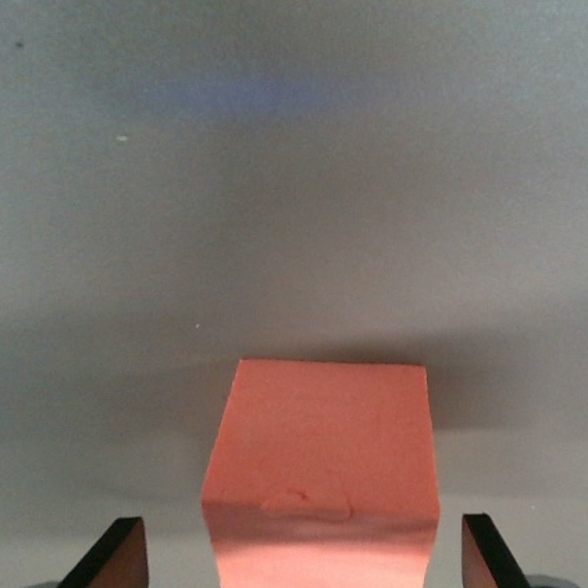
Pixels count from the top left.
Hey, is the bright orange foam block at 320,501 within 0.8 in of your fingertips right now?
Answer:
Nope
